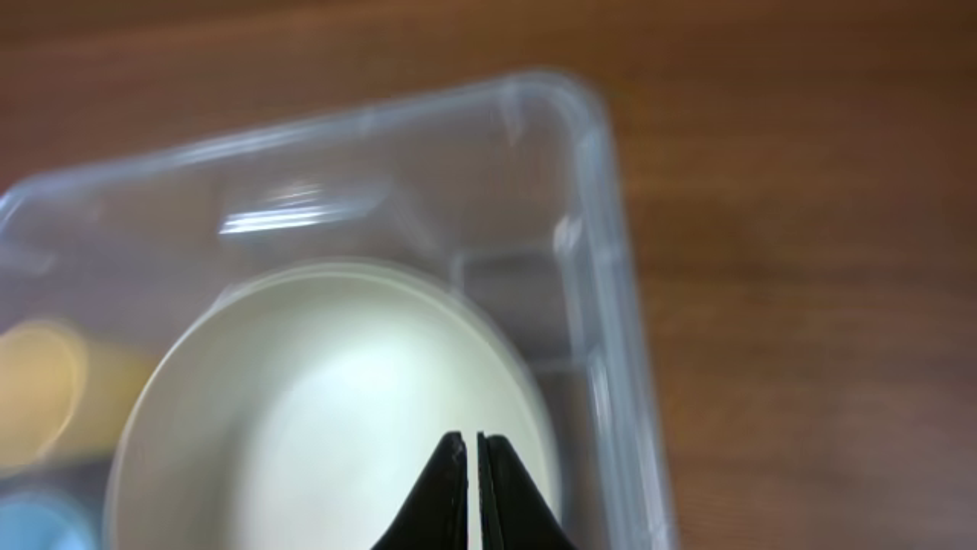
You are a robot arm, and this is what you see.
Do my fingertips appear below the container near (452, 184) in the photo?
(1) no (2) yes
2
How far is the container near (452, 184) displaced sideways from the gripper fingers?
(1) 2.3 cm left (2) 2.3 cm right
1
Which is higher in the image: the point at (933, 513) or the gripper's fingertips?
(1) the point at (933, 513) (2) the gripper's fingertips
2
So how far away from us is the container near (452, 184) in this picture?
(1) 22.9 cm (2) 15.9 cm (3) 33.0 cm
3
